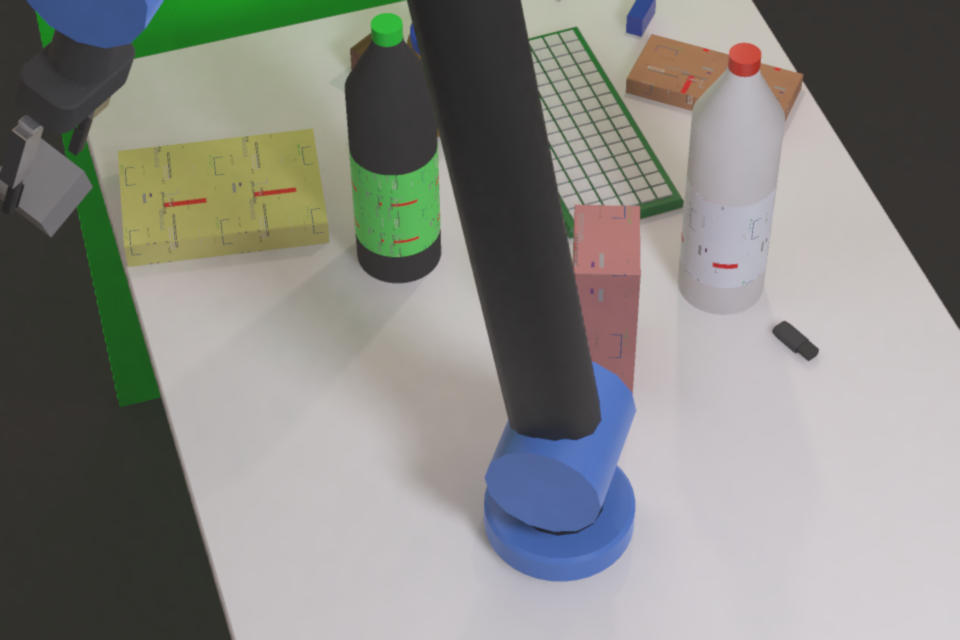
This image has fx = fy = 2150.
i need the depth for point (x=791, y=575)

Approx. 1.97 metres

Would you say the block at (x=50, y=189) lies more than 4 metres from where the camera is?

No

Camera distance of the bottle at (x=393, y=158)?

Approx. 2.08 metres

